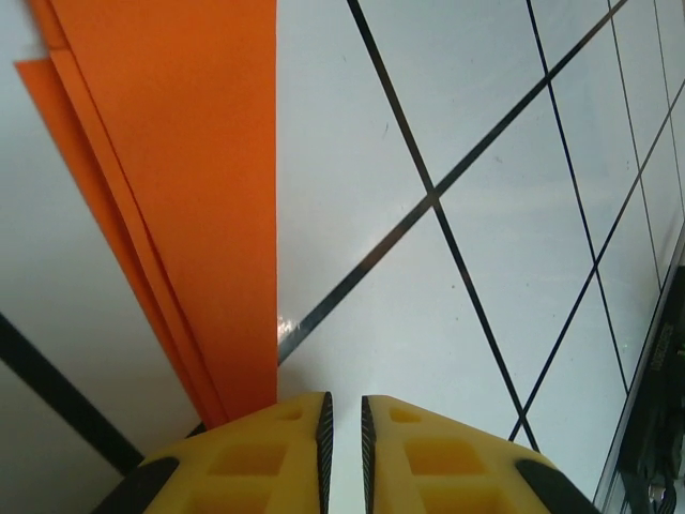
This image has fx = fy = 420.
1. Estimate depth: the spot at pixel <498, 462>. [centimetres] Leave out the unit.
6.3
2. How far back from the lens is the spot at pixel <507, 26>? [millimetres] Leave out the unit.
157
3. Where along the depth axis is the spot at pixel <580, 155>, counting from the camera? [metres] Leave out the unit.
0.205
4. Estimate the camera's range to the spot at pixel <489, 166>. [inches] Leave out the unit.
5.9
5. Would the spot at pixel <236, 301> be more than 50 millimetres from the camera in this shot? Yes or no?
Yes.
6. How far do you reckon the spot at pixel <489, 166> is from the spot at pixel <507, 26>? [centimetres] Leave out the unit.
5.6
